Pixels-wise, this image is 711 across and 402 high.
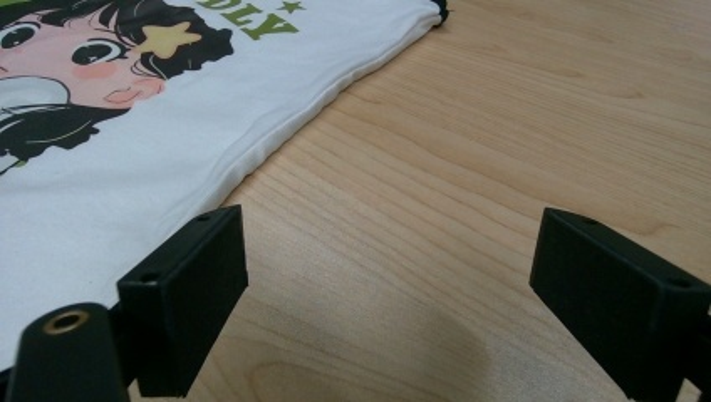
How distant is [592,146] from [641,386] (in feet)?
0.458

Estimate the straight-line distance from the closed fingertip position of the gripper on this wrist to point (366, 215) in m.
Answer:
0.027

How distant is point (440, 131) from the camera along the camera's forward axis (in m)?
0.173

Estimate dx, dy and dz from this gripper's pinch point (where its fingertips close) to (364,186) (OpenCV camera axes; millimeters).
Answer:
(-5, -12, 36)

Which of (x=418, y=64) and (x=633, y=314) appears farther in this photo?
(x=418, y=64)

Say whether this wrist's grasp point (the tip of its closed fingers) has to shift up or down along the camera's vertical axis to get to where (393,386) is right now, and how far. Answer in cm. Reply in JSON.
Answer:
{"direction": "down", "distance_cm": 4.6}

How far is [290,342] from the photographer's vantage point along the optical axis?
108mm

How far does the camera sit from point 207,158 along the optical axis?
14.7cm

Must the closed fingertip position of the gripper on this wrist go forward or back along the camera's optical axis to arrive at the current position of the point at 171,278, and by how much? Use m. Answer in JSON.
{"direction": "back", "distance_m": 0.052}

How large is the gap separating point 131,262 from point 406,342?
3.54 inches

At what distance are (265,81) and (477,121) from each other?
10.7 centimetres

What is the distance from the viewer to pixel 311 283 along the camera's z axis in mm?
120

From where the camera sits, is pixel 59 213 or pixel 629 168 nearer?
pixel 59 213

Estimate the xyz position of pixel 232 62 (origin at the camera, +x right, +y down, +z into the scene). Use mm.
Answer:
(-65, -73, 192)

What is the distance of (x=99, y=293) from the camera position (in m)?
0.108

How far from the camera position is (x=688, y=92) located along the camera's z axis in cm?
20.9

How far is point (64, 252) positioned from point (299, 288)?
76 mm

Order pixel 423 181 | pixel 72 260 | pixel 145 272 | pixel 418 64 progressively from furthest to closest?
pixel 418 64 → pixel 423 181 → pixel 72 260 → pixel 145 272

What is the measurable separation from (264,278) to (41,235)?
0.248ft

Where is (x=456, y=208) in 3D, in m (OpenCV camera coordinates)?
(0.040, 0.003, 0.144)

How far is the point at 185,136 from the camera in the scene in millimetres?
155

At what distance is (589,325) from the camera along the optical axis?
3.02 inches

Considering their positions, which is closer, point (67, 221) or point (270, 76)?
point (67, 221)

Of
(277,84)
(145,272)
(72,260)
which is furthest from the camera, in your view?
(277,84)

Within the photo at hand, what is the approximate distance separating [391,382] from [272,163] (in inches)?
3.75

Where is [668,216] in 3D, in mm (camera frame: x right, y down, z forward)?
(129, 7, 149)

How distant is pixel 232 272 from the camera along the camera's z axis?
3.36 inches
